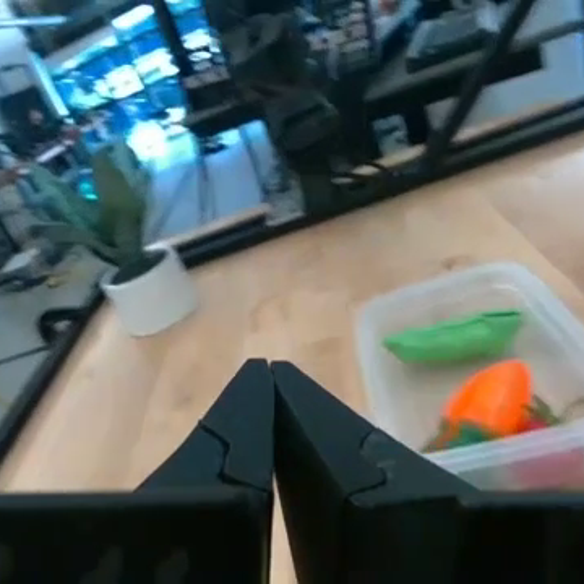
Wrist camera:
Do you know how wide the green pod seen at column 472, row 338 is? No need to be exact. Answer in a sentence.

To grasp the green pod seen at column 472, row 338, the gripper must open about 3 cm.

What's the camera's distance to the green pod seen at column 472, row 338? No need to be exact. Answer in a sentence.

The distance from the camera to the green pod seen at column 472, row 338 is 36 cm.

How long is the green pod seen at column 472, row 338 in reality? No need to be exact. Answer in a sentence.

The length of the green pod seen at column 472, row 338 is about 9 cm.

